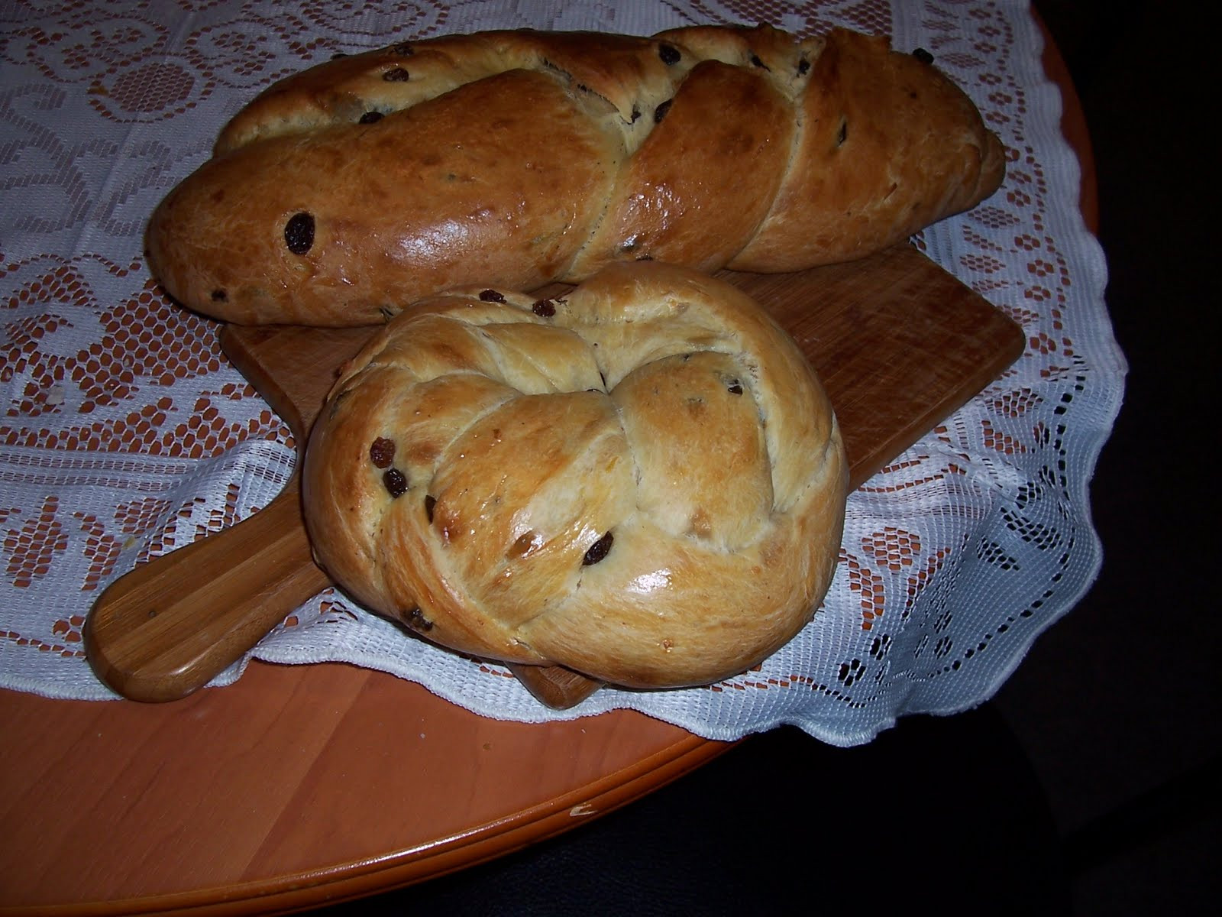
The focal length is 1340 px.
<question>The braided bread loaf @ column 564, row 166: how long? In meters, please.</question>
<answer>Probably 0.339 m.</answer>
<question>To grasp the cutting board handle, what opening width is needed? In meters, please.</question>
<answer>About 0.045 m across.</answer>
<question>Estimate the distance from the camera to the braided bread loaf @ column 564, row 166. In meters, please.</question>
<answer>Estimated at 0.531 m.</answer>
